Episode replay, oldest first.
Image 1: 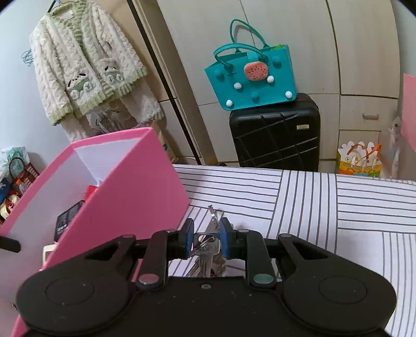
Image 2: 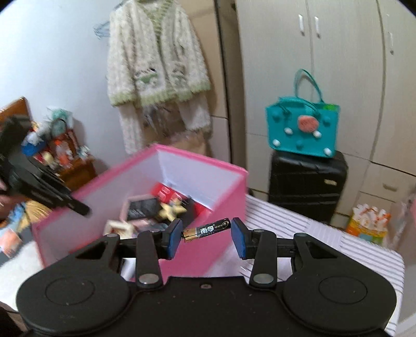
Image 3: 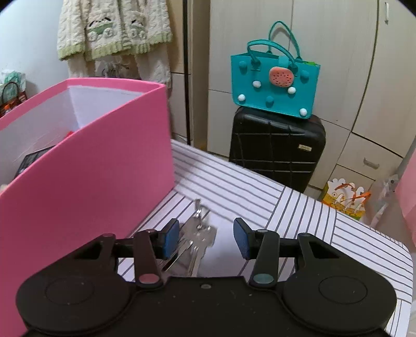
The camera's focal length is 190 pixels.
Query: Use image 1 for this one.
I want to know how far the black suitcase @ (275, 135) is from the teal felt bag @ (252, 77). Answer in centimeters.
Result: 23.0
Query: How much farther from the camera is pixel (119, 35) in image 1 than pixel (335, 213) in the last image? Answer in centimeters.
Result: 55.1
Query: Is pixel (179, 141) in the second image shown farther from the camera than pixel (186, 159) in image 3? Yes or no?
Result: Yes
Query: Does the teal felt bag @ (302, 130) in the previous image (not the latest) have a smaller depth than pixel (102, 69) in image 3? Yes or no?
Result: Yes
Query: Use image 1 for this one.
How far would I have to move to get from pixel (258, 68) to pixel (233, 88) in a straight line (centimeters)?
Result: 13.5
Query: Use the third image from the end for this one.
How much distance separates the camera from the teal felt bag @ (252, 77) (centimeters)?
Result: 58.5
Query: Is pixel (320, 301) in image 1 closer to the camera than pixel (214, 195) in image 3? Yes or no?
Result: Yes
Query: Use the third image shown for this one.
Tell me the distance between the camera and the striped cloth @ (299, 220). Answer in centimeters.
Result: 18.1
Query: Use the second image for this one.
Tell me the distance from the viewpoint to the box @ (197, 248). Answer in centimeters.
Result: 21.9
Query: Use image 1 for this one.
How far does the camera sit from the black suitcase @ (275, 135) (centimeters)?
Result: 68.2
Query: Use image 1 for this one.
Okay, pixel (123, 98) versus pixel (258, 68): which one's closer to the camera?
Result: pixel (258, 68)
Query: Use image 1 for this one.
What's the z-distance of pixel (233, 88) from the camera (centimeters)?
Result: 65.9
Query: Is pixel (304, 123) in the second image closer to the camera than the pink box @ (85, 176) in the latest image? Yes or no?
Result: No
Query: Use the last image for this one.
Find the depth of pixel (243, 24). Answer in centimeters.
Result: 60.4
